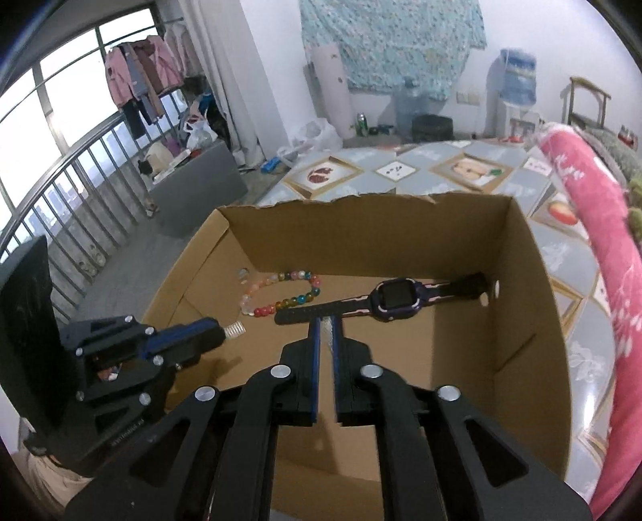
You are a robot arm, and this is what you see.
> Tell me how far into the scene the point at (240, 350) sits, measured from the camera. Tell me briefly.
The depth is 256 mm.
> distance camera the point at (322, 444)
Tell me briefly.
Somewhere near 172 mm.
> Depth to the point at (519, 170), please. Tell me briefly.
It's roughly 331 mm from the lens.
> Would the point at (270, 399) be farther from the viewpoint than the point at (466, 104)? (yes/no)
No
